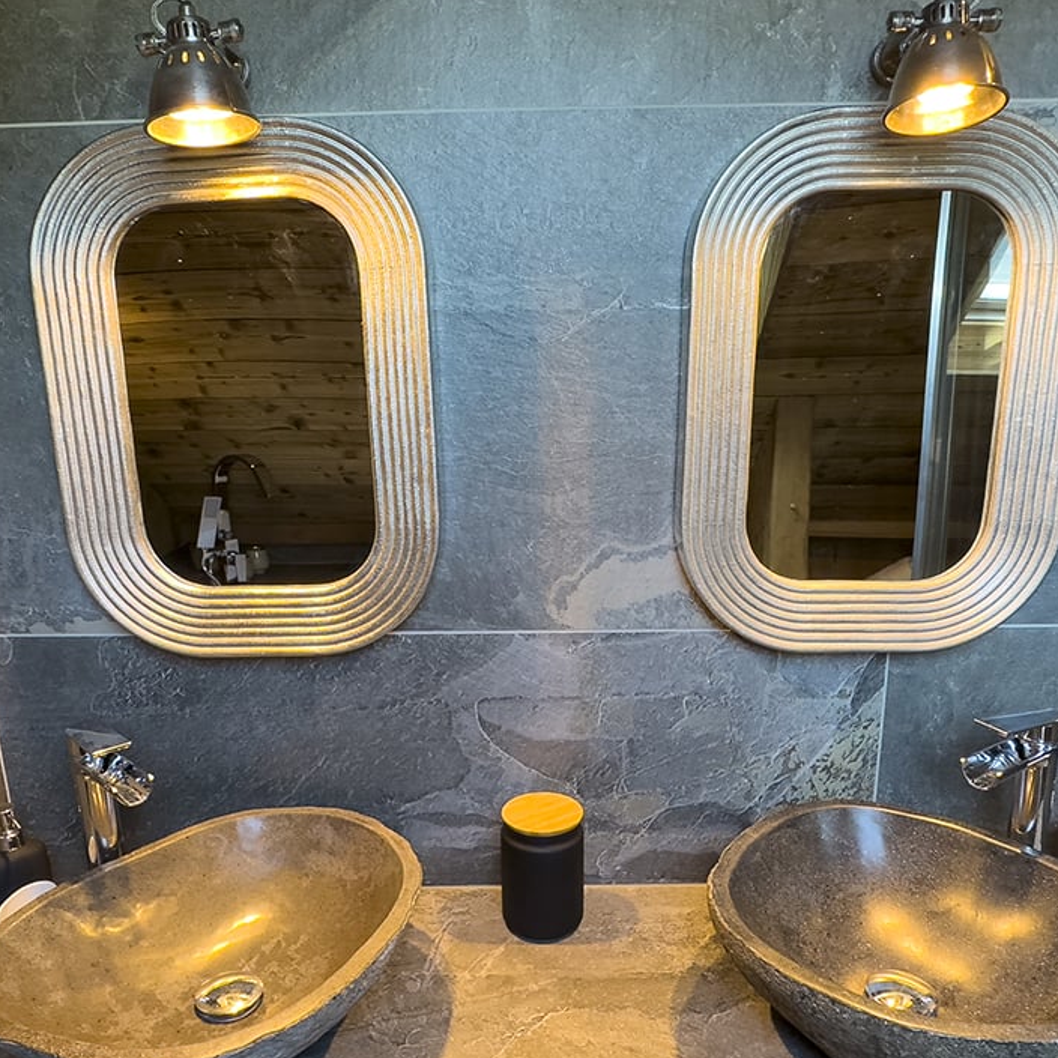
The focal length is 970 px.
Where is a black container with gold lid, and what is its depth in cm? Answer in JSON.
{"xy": [541, 866], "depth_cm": 105.8}
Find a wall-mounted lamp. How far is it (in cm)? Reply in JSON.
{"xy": [940, 63], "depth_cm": 84.6}
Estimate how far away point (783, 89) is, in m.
0.974
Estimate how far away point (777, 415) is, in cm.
104.6
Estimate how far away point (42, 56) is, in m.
0.982
